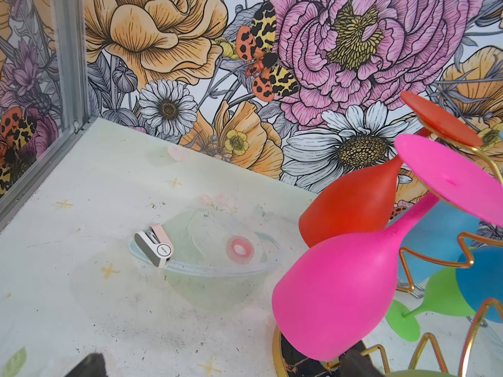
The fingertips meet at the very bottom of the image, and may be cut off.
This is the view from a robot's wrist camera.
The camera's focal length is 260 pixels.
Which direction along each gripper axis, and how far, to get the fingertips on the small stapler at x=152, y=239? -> Left 10.4 cm; down 11.4 cm; forward 28.2 cm.
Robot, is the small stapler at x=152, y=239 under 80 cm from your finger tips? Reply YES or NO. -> YES.
